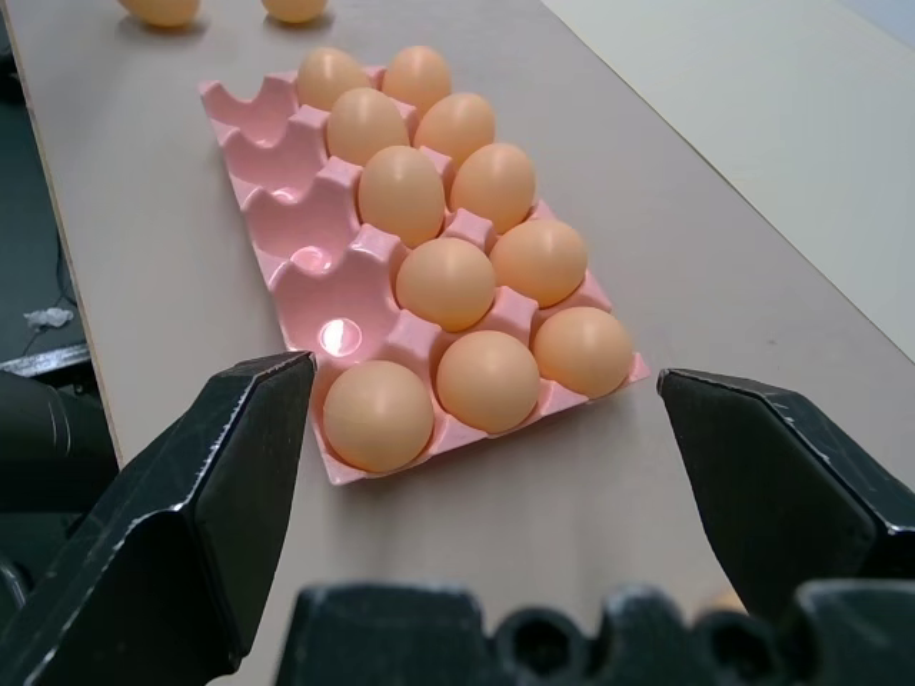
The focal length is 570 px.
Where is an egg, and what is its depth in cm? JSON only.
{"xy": [582, 349], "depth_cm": 21.6}
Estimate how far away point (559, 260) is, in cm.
23.9
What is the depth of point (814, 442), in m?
0.067
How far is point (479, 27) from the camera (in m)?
0.438
